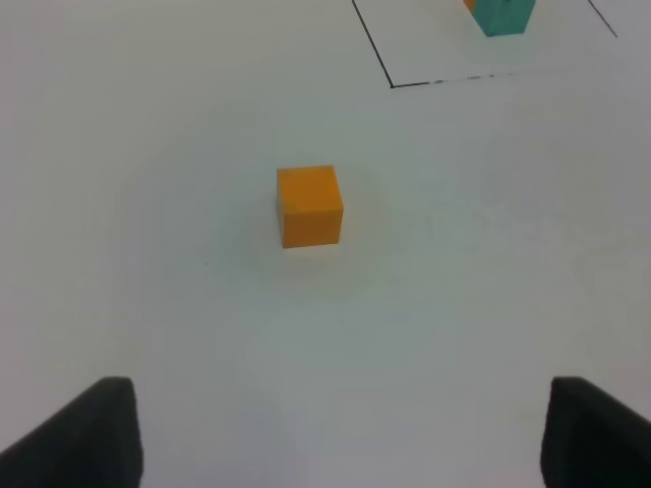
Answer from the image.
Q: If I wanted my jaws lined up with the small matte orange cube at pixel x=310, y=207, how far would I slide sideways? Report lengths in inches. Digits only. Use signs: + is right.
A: -0.6
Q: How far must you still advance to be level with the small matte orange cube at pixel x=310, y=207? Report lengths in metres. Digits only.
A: 0.252
